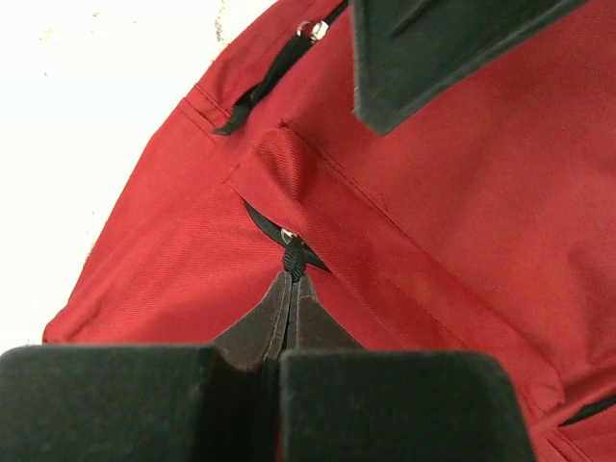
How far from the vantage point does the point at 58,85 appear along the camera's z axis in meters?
0.34

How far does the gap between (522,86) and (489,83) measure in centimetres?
1.8

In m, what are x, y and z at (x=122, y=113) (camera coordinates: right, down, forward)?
(-0.165, -0.108, 0.329)

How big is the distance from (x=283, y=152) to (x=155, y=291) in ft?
0.38

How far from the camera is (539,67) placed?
0.656ft

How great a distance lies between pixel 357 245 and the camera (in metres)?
0.20

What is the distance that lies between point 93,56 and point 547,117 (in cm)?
35.9

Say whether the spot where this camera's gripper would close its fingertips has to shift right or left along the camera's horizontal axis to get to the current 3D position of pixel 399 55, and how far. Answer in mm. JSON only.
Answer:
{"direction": "right", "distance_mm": 33}

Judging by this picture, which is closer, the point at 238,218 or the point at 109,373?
the point at 109,373

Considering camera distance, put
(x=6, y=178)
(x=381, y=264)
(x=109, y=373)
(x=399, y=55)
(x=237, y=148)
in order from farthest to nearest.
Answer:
1. (x=6, y=178)
2. (x=237, y=148)
3. (x=381, y=264)
4. (x=399, y=55)
5. (x=109, y=373)

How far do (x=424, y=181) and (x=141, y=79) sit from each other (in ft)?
0.85

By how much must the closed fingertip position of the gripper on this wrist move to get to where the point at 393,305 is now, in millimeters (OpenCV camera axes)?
(49, 18, 47)

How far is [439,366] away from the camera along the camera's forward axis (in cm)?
3.3

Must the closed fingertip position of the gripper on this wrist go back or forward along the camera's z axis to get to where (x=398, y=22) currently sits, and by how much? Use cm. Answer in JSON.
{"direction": "back", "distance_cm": 4.3}

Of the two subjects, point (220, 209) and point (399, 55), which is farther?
point (220, 209)

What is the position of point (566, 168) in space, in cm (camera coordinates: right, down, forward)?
(14.2, -3.7, 20.7)

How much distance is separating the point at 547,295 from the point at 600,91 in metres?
0.11

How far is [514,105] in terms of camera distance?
206mm

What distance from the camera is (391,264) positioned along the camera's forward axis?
206 millimetres

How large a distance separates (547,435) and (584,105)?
19.6cm

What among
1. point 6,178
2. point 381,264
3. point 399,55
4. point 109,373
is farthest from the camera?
point 6,178

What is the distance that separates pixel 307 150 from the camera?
205 millimetres

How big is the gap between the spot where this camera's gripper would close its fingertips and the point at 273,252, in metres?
0.06

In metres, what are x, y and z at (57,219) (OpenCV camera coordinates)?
(-0.244, -0.015, 0.360)

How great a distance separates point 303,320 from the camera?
0.315ft

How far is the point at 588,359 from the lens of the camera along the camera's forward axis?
218 millimetres

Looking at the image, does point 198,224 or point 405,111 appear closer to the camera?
point 405,111
